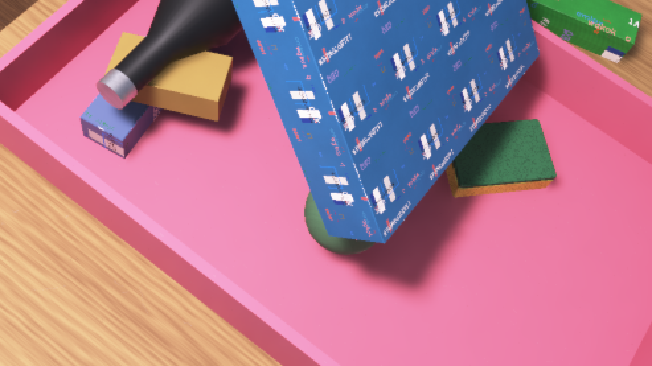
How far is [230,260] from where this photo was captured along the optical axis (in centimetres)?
75.1

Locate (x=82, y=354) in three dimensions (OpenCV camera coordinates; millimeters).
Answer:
(-200, 141, 702)

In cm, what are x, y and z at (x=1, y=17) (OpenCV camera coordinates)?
(-66.3, -33.7, 169.9)

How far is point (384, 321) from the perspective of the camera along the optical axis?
2.465 ft

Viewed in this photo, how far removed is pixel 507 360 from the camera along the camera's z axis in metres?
0.755

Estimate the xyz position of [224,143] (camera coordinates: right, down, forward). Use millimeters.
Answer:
(-96, -37, 797)

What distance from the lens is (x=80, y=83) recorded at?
79.8 cm

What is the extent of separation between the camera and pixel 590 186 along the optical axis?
0.841m

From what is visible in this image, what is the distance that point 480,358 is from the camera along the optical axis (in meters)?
0.752

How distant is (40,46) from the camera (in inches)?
29.17

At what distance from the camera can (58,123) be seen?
77.8cm

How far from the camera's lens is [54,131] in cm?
77.4
